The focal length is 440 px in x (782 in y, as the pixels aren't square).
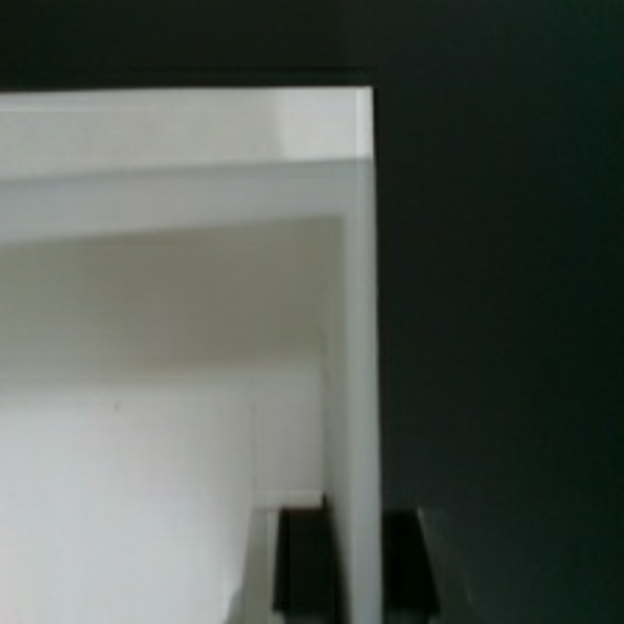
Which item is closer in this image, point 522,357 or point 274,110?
point 274,110

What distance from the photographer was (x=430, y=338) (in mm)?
190

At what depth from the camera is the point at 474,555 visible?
0.653ft

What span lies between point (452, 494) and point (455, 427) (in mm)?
17

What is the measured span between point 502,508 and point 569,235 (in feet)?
0.247

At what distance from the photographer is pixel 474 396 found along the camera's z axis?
19.5 cm

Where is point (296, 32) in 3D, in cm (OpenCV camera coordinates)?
(-0.8, -6.1, 17.3)

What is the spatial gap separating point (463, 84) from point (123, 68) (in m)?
0.135

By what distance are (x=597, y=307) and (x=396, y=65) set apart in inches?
4.46

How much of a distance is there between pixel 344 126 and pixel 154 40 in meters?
0.073

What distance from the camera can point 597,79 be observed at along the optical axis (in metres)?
0.196

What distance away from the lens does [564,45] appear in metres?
0.193

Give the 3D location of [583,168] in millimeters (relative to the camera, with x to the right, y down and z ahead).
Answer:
(119, -35, 197)

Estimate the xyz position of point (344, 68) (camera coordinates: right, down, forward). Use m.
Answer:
(0.011, -0.054, 0.177)

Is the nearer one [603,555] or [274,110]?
[274,110]

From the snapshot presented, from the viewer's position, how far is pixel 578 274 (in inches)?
7.87

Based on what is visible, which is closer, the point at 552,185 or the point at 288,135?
the point at 288,135

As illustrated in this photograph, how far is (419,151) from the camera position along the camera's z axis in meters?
0.184

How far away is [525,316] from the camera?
0.197 m

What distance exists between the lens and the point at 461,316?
19.2cm

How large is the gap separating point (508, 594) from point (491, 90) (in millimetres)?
128
